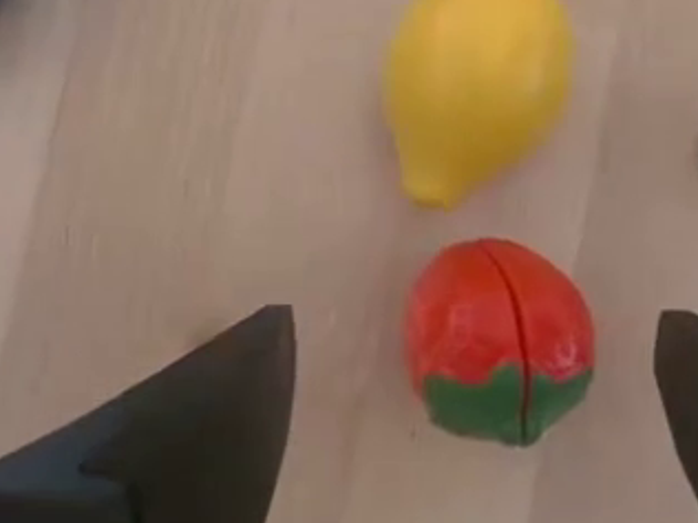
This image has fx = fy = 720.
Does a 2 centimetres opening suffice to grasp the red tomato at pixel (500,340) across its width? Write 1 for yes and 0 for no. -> 0
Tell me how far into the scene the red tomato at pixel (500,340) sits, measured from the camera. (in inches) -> Roughly 6 inches from the viewpoint.
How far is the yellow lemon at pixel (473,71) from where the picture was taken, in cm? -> Approximately 15 centimetres.
